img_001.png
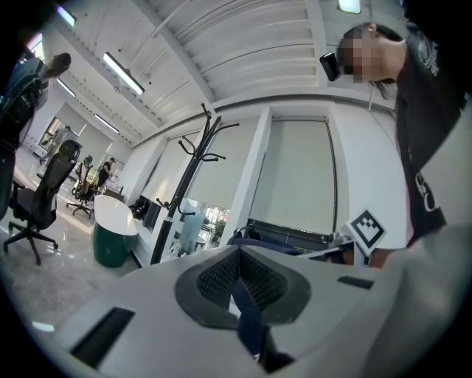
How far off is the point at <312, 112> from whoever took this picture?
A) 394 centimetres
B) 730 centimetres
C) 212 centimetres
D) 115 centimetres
D
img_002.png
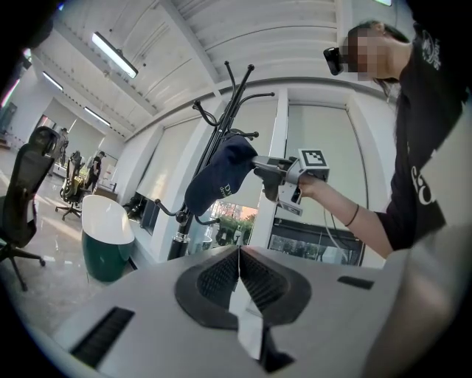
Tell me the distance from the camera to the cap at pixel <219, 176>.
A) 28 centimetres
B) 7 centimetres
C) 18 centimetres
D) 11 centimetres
A
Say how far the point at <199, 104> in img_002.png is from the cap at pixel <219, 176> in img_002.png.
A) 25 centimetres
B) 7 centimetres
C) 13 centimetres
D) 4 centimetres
A
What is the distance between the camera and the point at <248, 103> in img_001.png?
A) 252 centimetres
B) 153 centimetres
B
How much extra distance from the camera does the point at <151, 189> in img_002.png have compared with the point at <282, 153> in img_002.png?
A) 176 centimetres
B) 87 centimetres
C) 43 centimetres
B
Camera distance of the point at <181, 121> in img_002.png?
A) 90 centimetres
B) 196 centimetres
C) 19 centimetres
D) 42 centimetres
B
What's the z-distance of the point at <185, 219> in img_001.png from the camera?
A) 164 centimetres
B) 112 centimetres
A
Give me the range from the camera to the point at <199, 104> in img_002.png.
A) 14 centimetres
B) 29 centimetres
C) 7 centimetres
B
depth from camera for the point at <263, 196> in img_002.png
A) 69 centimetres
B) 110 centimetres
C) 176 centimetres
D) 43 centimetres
A
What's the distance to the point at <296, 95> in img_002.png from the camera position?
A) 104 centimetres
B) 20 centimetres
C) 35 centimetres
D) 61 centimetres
A
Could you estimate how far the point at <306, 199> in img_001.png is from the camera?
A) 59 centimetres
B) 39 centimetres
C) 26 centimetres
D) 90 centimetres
D
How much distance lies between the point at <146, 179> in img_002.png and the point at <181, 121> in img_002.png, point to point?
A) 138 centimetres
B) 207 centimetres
A
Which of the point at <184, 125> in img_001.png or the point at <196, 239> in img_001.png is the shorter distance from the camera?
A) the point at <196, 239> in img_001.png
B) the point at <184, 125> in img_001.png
A
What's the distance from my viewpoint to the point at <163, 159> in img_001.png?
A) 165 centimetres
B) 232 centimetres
B
